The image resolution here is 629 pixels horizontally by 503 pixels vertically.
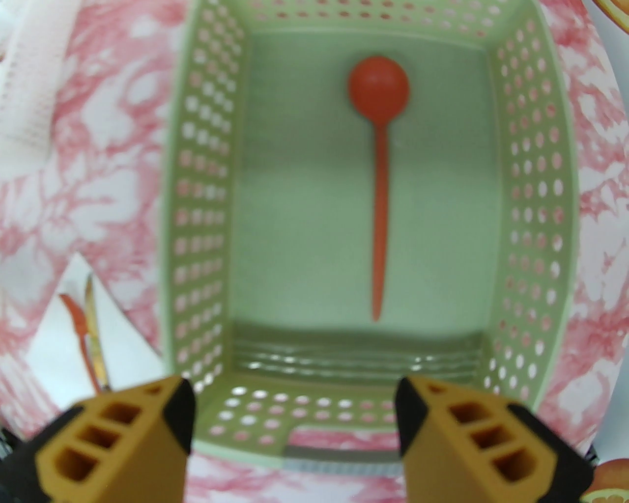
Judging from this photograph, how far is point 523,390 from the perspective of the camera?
0.473 feet

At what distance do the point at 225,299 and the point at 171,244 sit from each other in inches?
3.08

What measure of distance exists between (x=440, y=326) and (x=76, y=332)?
31.8 centimetres

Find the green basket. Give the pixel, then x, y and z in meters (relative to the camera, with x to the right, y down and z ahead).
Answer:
(207,196), at (-0.050, -0.023, 0.182)

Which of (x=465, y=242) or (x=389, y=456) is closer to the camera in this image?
(x=389, y=456)

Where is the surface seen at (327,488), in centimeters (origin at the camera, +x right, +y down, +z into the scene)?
(2.9, 23.0, 22.9)

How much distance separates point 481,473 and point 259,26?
10.51 inches

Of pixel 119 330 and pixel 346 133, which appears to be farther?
pixel 119 330

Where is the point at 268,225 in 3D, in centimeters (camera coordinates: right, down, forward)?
(-1.8, -0.8, 22.1)

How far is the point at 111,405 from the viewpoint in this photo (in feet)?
0.218

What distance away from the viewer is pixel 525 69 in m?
0.145

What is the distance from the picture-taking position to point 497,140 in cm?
19.5

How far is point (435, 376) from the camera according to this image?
21.0 cm

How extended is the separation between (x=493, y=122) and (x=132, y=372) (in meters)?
0.360

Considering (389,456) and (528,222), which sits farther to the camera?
(528,222)

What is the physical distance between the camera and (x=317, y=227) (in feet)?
0.711

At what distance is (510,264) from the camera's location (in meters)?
0.186

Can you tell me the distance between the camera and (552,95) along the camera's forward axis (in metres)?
0.123
